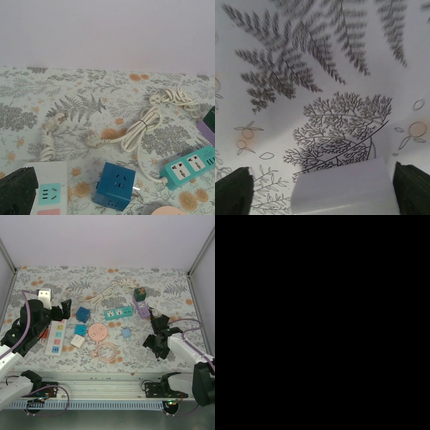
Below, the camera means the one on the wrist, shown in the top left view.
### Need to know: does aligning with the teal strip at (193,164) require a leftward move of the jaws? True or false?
False.

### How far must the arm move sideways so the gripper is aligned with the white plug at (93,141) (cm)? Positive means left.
6.7

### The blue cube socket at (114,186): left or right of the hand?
left

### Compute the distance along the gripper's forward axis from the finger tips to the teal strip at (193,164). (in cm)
26.8

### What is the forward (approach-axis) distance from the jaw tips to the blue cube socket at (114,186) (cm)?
17.0

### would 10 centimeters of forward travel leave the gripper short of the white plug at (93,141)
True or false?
True.

